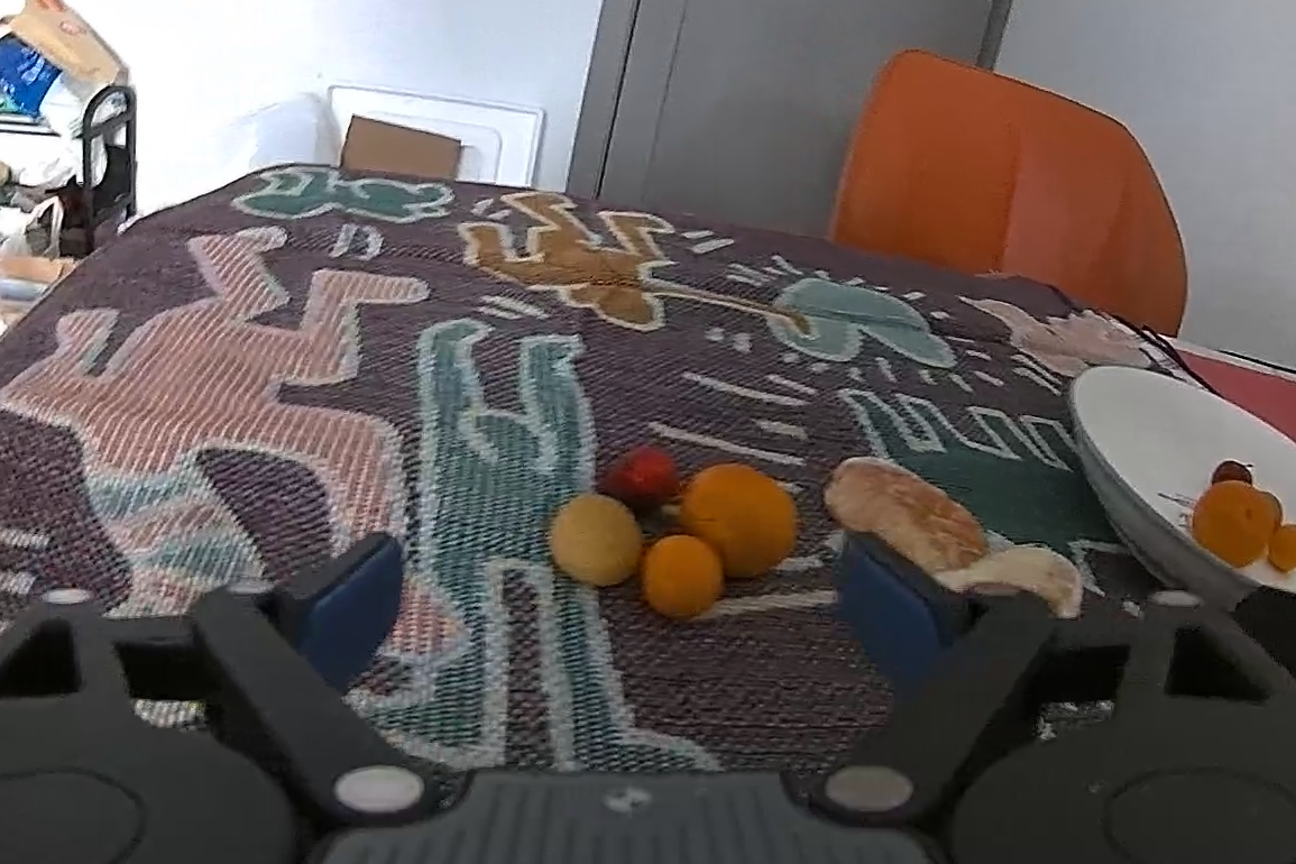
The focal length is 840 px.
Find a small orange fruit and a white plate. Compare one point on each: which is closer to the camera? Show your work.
Small orange fruit: at (681, 571), depth ~ 23.1 cm
White plate: at (1155, 435), depth ~ 38.1 cm
Depths: 23.1 < 38.1
Closer to the camera: small orange fruit
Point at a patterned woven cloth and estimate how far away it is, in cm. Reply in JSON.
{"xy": [295, 364], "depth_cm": 31.0}
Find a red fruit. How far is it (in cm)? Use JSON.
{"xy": [644, 476], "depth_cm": 26.9}
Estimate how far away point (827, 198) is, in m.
1.810
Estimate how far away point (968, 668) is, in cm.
7.8
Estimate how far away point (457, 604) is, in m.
0.224
